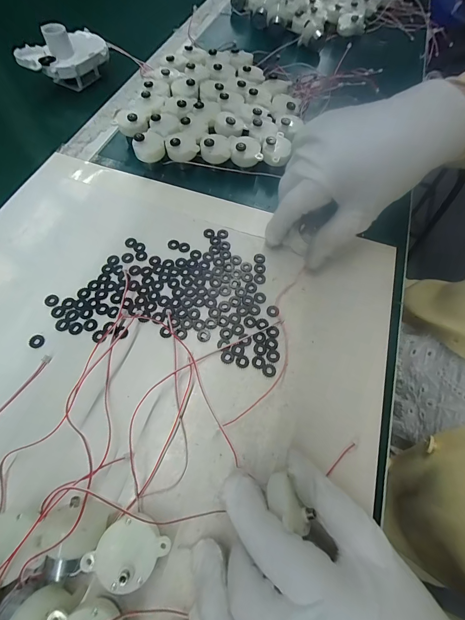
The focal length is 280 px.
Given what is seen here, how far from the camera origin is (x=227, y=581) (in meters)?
0.149

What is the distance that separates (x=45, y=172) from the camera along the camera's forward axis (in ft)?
0.982

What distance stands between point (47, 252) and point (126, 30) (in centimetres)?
136.7

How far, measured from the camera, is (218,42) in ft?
1.515

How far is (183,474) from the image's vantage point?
0.190 meters

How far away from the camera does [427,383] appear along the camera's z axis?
0.239 meters

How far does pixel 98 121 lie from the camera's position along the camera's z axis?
0.348 metres

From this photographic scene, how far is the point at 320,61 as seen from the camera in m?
0.449

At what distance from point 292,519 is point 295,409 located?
0.071 meters

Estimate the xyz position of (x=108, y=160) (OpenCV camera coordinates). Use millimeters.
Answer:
(-139, -167, 319)

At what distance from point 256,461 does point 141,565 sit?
3.33 inches

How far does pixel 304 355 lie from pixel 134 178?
0.847 ft

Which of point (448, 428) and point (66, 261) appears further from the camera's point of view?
point (66, 261)

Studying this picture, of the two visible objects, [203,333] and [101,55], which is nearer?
[203,333]

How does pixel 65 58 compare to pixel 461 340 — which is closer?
pixel 461 340

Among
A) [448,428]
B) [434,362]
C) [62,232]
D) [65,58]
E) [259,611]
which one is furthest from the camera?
[65,58]

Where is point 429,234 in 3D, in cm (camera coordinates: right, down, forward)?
(71.9, -27.6, 103.5)

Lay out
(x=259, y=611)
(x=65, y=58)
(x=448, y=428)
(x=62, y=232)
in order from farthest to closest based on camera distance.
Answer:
(x=65, y=58)
(x=62, y=232)
(x=448, y=428)
(x=259, y=611)

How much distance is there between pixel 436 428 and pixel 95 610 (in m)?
0.245

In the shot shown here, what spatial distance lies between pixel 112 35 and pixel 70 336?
1.460 metres

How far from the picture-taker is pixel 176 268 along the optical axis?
0.261 meters

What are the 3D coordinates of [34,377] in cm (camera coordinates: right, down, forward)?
(-14.8, 5.0, 21.2)

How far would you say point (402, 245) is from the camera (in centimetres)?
28.6
